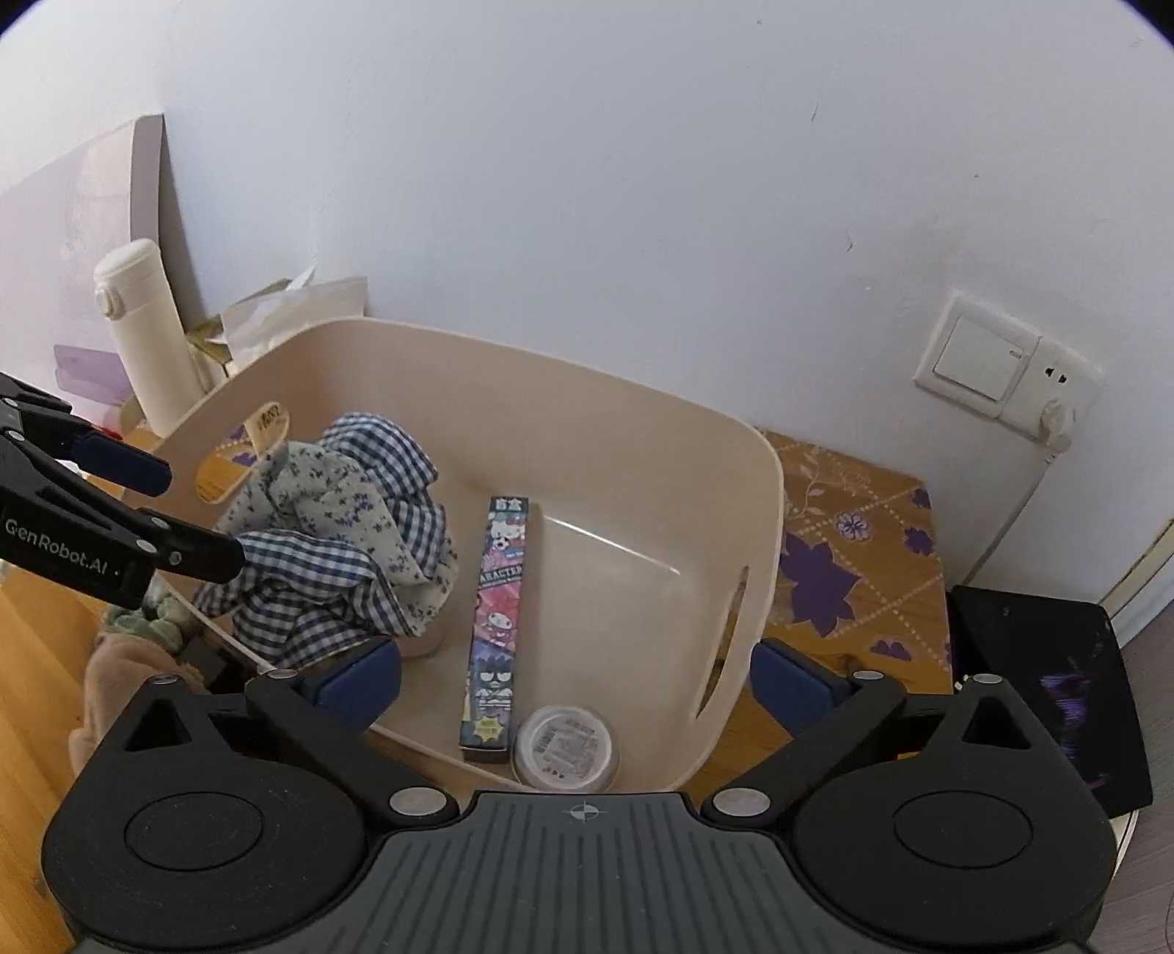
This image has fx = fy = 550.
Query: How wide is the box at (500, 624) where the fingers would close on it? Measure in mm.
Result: 24 millimeters
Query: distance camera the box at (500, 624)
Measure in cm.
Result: 27.5 centimeters
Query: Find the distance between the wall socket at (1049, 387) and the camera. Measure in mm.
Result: 317 millimeters
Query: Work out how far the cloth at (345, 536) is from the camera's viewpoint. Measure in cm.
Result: 22.2 centimeters
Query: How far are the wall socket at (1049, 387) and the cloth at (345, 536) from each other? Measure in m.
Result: 0.502 meters
